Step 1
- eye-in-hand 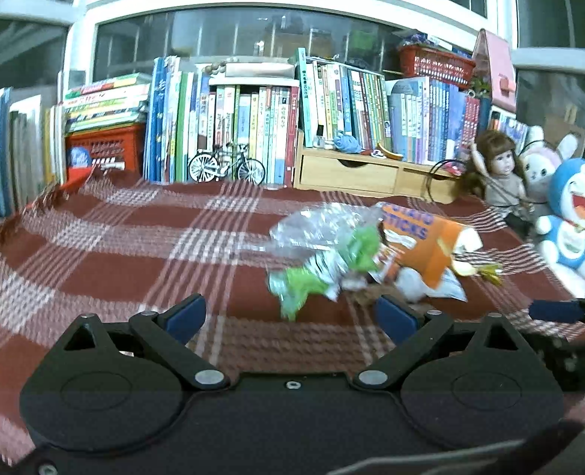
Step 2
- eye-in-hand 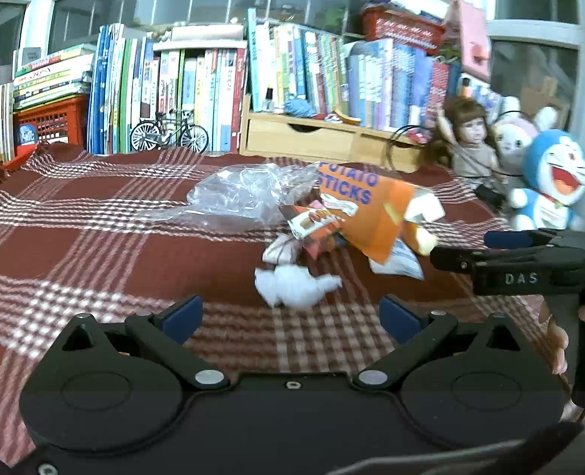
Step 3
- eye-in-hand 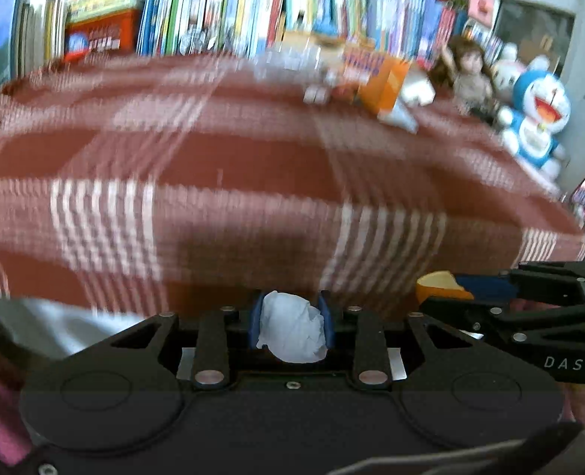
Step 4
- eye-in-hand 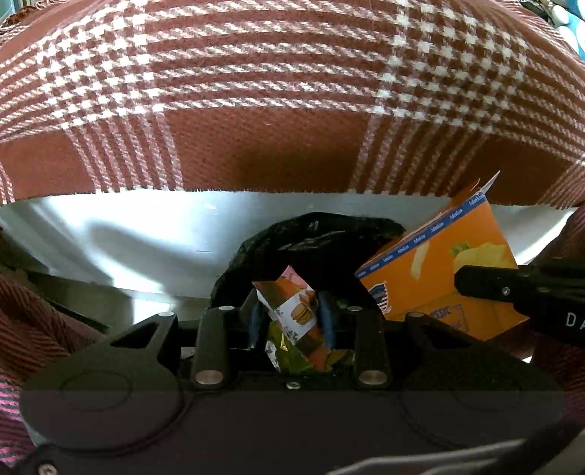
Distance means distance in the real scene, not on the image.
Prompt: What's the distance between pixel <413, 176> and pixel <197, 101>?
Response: About 15.7 centimetres apart.

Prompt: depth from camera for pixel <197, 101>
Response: I'd say 14.0 centimetres.

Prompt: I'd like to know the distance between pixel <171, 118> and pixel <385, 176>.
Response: That's roughly 15.1 centimetres.

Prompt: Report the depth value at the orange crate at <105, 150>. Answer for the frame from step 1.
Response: That's 52.0 centimetres.

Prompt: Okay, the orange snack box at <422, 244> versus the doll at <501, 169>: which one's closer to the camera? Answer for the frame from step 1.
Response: That's the orange snack box.

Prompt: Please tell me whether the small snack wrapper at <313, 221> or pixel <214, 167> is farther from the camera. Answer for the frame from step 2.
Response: Pixel <214, 167>, by depth.

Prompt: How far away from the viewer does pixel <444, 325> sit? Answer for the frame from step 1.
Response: The depth is 8.4 centimetres.

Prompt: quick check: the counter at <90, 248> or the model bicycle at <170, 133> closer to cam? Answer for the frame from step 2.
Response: It's the counter.

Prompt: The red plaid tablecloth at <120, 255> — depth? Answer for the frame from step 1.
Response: It's 29.4 centimetres away.

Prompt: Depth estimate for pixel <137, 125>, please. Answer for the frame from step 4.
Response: Close to 14.9 centimetres.

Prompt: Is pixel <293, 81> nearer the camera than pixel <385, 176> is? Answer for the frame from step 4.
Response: yes

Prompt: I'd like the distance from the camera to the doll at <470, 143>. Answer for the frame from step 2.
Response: I'd estimate 49.8 centimetres.

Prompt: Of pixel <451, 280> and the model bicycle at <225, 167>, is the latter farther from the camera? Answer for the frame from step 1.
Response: yes

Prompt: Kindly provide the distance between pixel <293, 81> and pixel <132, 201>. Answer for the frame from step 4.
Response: Estimated: 28.9 centimetres.

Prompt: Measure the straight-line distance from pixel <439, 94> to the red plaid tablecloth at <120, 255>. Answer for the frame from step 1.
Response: I'd say 75.3 centimetres.

